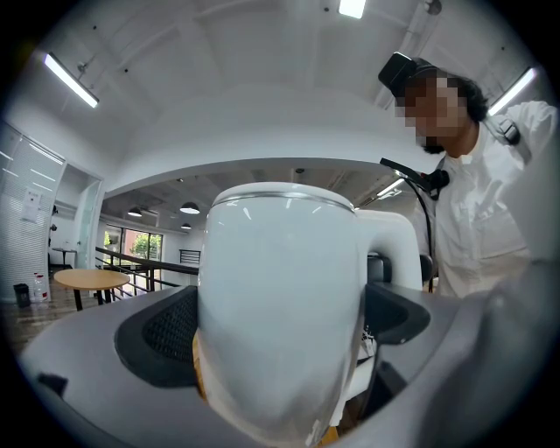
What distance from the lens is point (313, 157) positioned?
52.23 inches

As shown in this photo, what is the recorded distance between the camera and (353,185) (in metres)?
4.238

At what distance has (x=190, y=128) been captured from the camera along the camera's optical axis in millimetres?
1479

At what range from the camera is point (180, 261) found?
6962mm

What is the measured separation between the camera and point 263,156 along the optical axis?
1343mm

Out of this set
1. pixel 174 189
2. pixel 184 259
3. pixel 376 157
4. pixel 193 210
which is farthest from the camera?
pixel 184 259

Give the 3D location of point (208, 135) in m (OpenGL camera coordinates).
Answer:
(-0.960, 1.165, -1.429)

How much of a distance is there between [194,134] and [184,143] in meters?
0.192

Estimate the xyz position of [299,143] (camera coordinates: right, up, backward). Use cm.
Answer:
(20.8, 90.7, -135.4)

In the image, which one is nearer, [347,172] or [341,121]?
[341,121]

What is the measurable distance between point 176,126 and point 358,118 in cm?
276.7

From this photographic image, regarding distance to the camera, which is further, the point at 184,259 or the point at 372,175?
the point at 184,259

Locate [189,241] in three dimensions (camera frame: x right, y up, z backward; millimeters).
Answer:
(-5566, -1097, -7037)

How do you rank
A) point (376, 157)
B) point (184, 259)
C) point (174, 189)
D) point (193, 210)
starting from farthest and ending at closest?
point (184, 259)
point (174, 189)
point (193, 210)
point (376, 157)

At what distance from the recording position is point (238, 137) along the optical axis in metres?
1.395

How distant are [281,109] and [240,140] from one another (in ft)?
2.377

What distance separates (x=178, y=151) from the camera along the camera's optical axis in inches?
56.02

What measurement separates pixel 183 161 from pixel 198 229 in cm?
690.9

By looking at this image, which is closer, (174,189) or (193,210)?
(193,210)

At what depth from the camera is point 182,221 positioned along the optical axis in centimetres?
619.8

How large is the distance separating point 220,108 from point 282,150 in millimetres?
1328

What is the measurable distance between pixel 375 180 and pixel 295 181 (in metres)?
2.773

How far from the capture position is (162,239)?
6.367 meters
